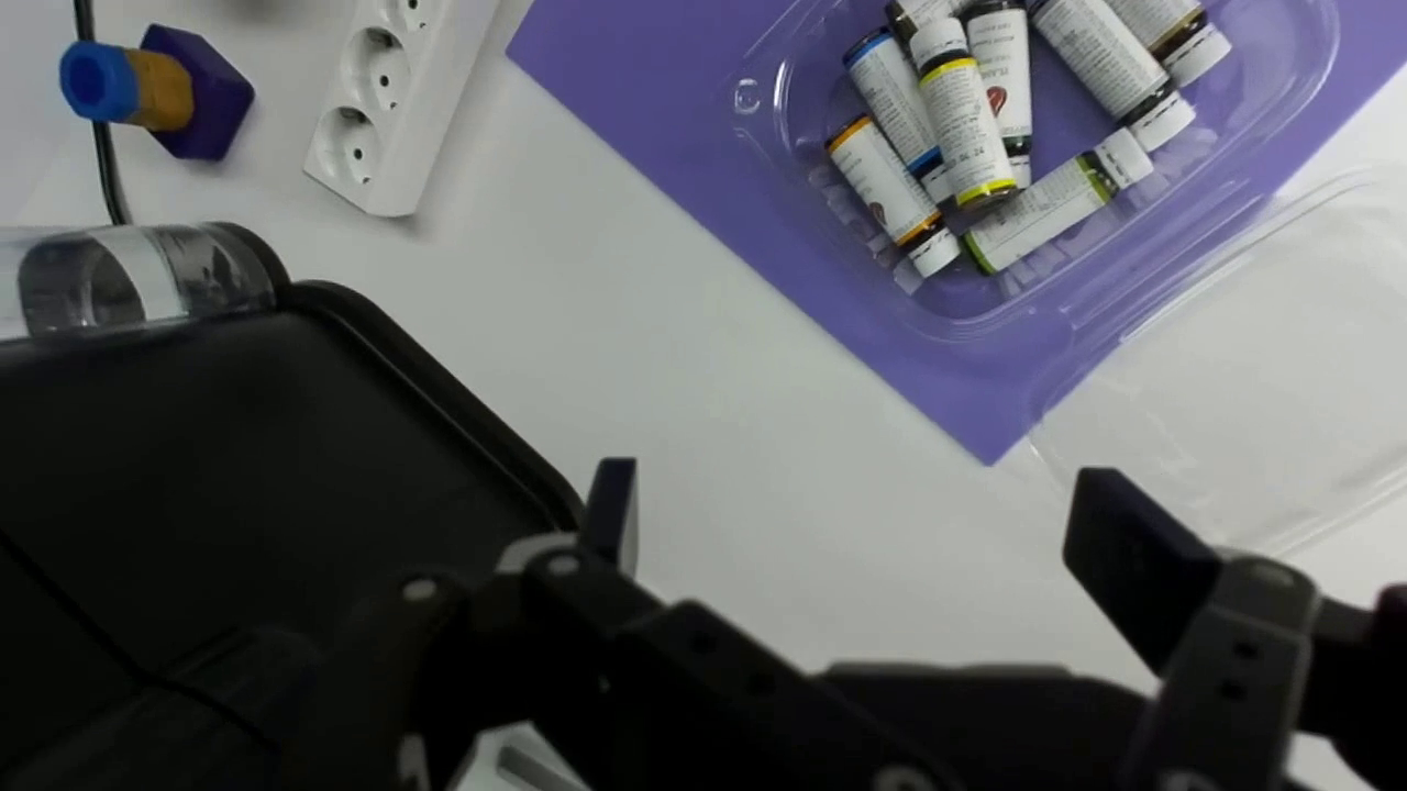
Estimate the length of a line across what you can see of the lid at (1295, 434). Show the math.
Actual size ≈ 13.2 cm
Edge pixels: (1195, 274), (1350, 522)
Size in the image = √((1350 - 1195)² + (522 - 274)²) = 292 px
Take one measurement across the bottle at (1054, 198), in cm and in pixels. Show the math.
Actual size ≈ 2.4 cm
Edge pixels: (1041, 179), (1072, 225)
Size in the image = √((1072 - 1041)² + (225 - 179)²) = 55 px
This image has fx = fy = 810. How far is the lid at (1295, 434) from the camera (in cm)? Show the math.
Depth = focal length × actual size / size in the image = 810 × 13.2 / 292 = 36.6 cm
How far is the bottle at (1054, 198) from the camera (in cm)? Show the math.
Depth = focal length × actual size / size in the image = 810 × 2.4 / 55 = 35.3 cm
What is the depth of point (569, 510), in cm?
46.9
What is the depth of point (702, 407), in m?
0.438
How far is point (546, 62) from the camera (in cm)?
41.8
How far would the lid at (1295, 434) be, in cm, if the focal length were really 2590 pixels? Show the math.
Depth = focal length × actual size / size in the image = 2590 × 13.2 / 292 = 117.1 cm
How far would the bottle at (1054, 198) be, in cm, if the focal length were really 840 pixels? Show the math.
Depth = focal length × actual size / size in the image = 840 × 2.4 / 55 = 36.7 cm
